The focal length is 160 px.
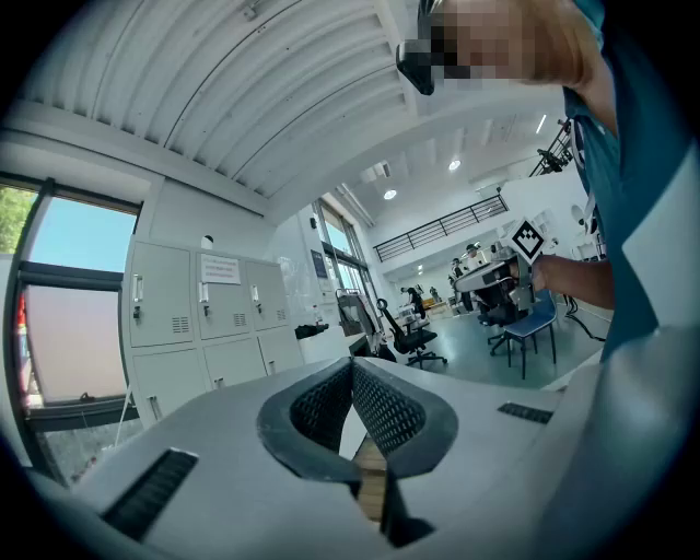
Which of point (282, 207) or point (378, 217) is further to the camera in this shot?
point (378, 217)

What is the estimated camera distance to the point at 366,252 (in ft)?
20.315

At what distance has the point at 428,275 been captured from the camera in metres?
5.994

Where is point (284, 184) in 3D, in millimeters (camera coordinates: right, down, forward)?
(-726, -1067, 1660)

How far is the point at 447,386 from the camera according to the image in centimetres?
6.5

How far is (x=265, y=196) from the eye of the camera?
5.635 ft

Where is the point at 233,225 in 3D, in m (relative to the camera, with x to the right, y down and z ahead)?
(-1.101, -0.501, 1.354)

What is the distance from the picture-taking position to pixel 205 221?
3.570ft

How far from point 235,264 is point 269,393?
39.00 inches

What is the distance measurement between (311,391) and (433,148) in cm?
665.2

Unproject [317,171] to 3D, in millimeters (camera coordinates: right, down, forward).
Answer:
(-316, -1085, 1489)

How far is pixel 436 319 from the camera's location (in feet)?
15.898

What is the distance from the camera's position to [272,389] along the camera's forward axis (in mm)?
66

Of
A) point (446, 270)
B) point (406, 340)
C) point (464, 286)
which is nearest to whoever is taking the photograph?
point (464, 286)

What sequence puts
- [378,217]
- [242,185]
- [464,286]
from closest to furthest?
1. [464,286]
2. [242,185]
3. [378,217]

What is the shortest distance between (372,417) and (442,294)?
21.455ft

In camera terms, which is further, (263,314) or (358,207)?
(358,207)

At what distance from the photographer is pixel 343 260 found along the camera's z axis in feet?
14.565

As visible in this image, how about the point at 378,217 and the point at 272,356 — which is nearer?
the point at 272,356

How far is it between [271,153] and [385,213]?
5909 millimetres

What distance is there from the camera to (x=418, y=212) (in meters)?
6.062

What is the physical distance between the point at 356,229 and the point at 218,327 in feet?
20.140

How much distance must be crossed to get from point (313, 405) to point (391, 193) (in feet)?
22.953
